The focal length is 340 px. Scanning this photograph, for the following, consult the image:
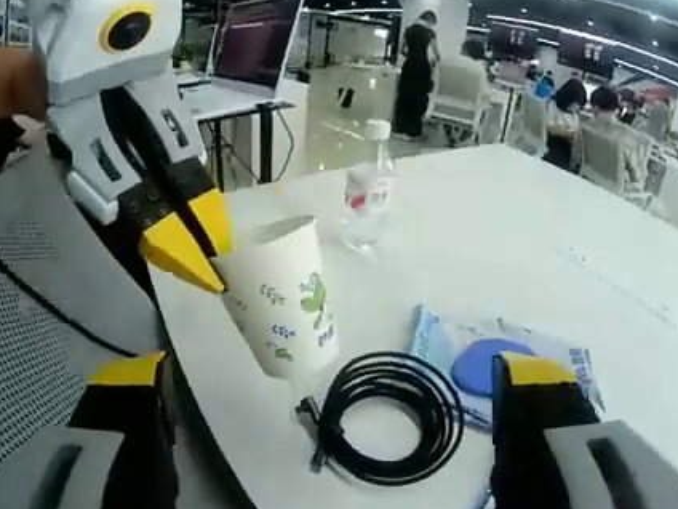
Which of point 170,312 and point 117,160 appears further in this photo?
point 170,312

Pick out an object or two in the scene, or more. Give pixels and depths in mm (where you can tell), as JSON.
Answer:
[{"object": "cup", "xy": [279, 295], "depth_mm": 167}, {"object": "cable", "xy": [382, 416]}]

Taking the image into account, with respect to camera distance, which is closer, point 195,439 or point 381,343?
point 195,439

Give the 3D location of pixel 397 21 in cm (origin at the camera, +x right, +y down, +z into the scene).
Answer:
(105.2, -399.6, 478.6)

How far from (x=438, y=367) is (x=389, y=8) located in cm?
665.5

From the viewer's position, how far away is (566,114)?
1.869 meters

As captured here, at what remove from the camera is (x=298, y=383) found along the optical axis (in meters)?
0.290

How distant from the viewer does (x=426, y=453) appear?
22.9 centimetres

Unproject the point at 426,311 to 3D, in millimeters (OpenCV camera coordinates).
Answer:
(92, 61, 347)

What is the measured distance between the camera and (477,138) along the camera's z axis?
3007mm

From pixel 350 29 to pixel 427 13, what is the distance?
101.03 inches

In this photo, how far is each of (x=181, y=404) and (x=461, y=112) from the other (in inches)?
118.33

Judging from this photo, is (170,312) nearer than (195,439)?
No

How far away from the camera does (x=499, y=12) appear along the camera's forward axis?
13.354 feet

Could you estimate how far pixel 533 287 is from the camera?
424 millimetres

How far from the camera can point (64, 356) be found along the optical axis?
6.41 inches

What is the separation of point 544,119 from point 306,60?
4.588m

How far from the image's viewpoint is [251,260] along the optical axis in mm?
158
